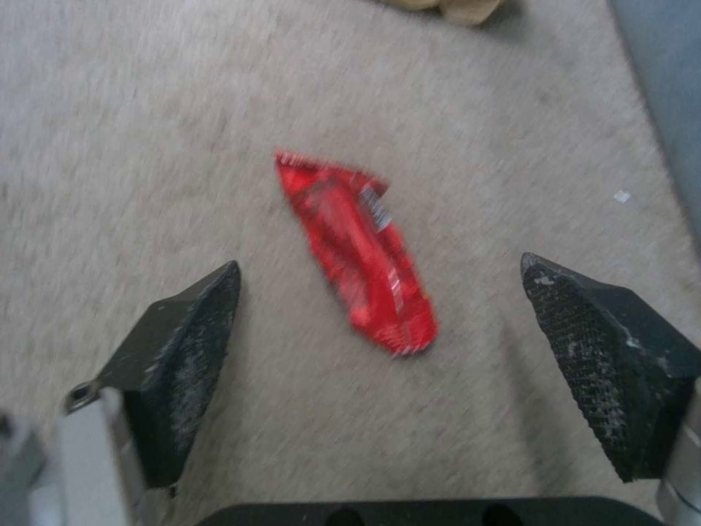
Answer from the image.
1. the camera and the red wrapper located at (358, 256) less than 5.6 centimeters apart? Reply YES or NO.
NO
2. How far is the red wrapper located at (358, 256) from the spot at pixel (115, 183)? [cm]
about 9.0 centimeters
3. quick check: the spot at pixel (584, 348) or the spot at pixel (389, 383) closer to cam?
the spot at pixel (584, 348)
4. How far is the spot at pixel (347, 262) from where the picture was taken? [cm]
about 13.4 centimeters
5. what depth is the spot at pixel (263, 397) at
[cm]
about 11.4 centimeters
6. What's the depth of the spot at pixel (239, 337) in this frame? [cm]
about 11.9 centimeters
